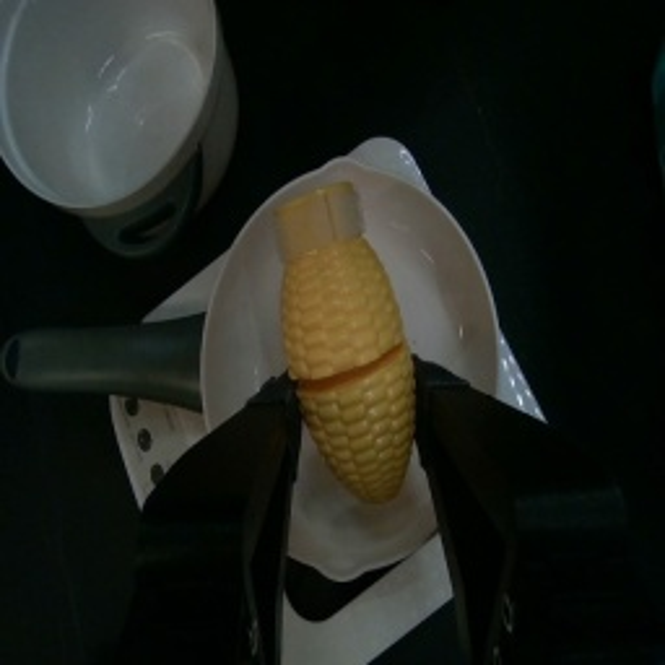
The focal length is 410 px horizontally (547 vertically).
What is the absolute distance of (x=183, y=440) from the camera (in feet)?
0.668

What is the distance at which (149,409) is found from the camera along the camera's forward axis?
0.207m

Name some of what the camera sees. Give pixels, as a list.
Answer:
- shallow white bowl (448, 250)
- white kitchen scale (131, 455)
- round white pan (110, 105)

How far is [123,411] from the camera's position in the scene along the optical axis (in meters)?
0.208

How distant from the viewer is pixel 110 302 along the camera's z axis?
8.95 inches

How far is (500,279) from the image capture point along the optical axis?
209 millimetres

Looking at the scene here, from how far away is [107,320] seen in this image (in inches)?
8.90

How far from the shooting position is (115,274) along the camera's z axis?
9.04 inches

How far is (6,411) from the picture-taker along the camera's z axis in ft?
0.736
